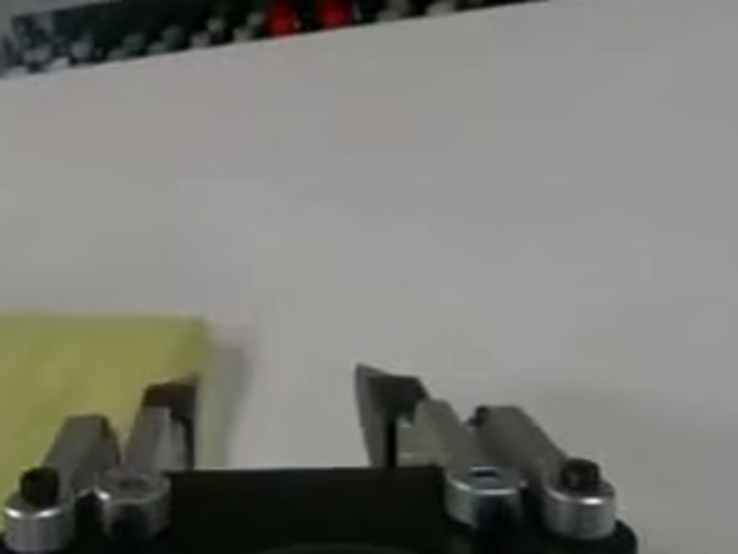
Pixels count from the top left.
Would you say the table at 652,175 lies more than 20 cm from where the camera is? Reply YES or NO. YES
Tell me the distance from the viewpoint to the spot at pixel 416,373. It's 30.9 cm away.
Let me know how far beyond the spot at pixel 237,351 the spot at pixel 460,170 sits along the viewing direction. Depth difference is 7.3 cm.
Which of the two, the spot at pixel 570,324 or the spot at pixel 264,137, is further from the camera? The spot at pixel 264,137 is deeper.
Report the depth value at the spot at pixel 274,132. I'd say 47.2 cm.
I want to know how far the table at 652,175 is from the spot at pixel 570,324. 10.2 cm or so.
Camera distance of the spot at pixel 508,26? Estimated at 52.4 cm.
